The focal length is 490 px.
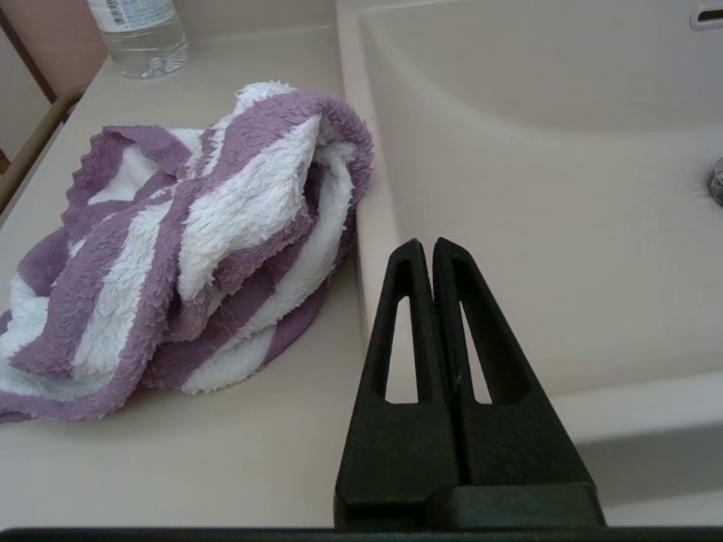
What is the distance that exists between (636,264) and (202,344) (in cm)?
26.2

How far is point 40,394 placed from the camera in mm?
203

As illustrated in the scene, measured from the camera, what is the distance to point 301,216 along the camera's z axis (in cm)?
16.6

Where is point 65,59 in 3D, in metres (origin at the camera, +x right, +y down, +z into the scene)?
(-0.279, -0.200, 0.474)

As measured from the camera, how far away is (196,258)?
0.158 m

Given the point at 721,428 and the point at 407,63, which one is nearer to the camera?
the point at 721,428

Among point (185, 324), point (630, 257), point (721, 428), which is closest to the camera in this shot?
point (721, 428)

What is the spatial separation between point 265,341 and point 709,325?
24.2 centimetres

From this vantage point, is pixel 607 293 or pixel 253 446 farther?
pixel 607 293

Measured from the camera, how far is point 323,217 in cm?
18.3

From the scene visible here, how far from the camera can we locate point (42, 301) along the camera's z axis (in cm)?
21.8

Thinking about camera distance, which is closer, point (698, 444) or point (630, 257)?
point (698, 444)

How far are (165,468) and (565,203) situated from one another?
30.0cm

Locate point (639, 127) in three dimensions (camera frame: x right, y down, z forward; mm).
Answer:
(233, -121, 399)

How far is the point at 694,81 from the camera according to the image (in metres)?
0.386

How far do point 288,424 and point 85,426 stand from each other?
0.088 meters

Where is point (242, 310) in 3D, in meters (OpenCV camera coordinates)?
(-0.048, 0.016, 0.203)

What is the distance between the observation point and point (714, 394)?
0.128m

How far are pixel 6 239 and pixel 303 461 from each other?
0.240 meters

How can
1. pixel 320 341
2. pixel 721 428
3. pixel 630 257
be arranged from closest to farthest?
1. pixel 721 428
2. pixel 320 341
3. pixel 630 257

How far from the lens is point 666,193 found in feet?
1.143

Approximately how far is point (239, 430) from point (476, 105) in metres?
0.319

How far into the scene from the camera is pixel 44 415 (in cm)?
20.2
